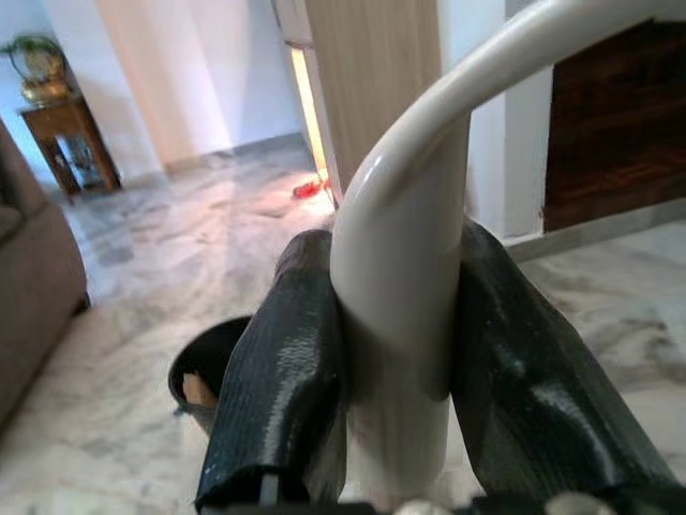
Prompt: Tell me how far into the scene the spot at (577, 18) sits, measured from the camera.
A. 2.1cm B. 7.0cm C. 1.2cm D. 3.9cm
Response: B

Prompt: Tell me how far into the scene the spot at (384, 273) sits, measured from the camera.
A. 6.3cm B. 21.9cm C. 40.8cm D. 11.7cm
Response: A

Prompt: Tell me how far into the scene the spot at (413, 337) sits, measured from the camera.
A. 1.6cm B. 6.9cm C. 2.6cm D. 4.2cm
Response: B

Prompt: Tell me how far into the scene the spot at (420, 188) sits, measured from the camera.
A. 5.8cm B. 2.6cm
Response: A

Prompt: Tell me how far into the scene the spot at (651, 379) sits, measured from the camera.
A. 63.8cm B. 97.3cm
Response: B

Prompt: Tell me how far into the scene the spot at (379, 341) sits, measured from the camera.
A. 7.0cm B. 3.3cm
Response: A

